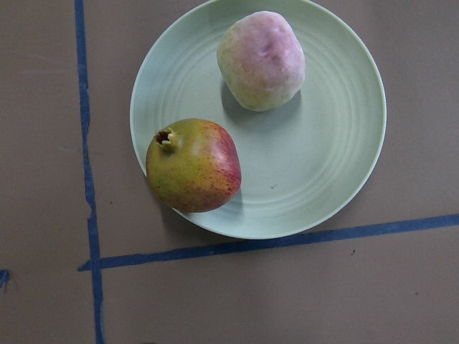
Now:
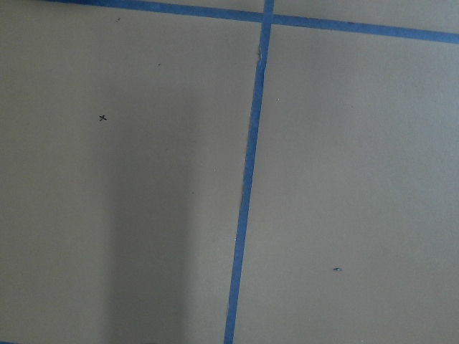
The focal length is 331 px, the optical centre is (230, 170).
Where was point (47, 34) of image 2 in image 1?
[274, 287]
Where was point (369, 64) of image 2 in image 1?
out of view
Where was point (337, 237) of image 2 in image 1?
out of view
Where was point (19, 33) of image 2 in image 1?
[240, 293]
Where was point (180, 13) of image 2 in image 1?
[423, 229]
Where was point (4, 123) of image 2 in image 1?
out of view
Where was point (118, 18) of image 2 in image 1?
[352, 251]
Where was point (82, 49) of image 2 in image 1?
[319, 296]
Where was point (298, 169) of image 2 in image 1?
out of view
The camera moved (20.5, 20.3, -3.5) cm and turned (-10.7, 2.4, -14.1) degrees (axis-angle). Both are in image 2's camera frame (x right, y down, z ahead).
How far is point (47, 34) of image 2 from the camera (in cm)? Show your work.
In image 1: (274, 287)
Lens distortion: small
Corrected for the turn = (274, 287) rotated by (10.7, -2.4, 14.1) degrees = (237, 226)
Disparity in y = 226 - 34 = 192 px
Pixels from centre = 226 - 170 = 56 px
Depth = (focal length × move down - pixels from centre × move ahead) / disparity = (331 × 20.3 - 56 × (-3.5)) / 192 = (6719.3 - (-196)) / 192 = 6915.3 / 192 = 36.0 cm
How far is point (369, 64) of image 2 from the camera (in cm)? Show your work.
In image 1: out of view, so can't triangulate
Estimated depth ≈ 35.1 cm
